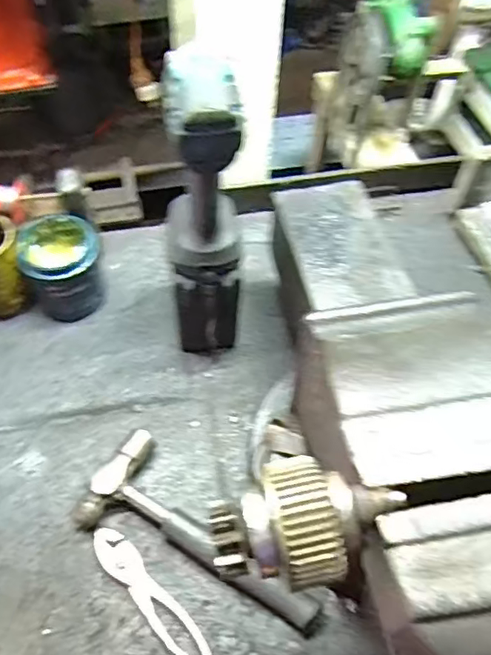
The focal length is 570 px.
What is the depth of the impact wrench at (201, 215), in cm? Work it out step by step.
Edges: (201, 45), (199, 352)
True span across the view ≈ 31.4 cm
Span in the image = √((201 − 199)² + (352 − 45)²) = 307 px
Distance from the camera = focal length × true span / span in the image = 570 × 31.4 / 307 = 58.3 cm
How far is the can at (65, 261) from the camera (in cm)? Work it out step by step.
Edges: (61, 214), (61, 322)
True span across the view ≈ 13.7 cm
Span in the image = 322 − 214 = 108 px
Distance from the camera = focal length × true span / span in the image = 570 × 13.7 / 108 = 72.3 cm
